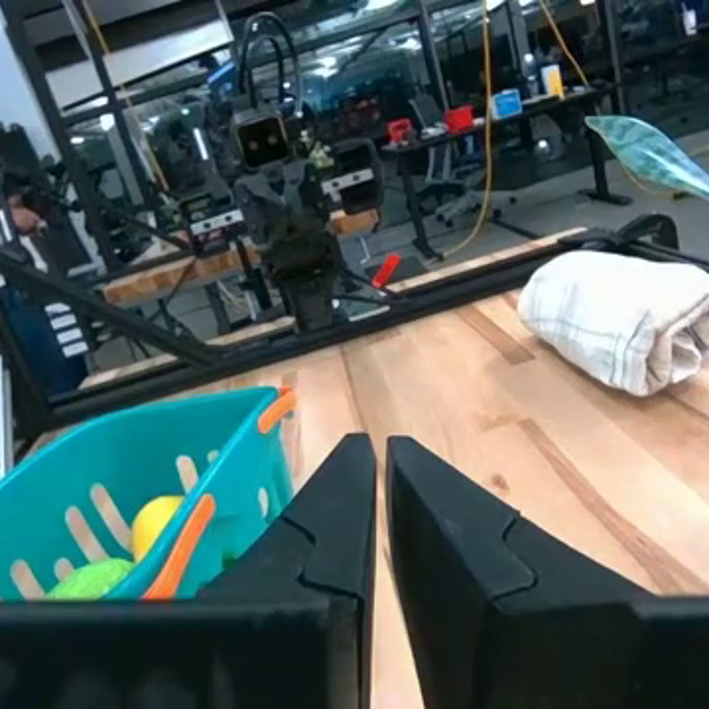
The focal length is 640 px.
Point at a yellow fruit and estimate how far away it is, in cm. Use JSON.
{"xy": [146, 515], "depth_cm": 44.5}
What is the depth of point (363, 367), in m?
0.680
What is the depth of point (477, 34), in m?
4.435
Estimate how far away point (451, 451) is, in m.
0.474
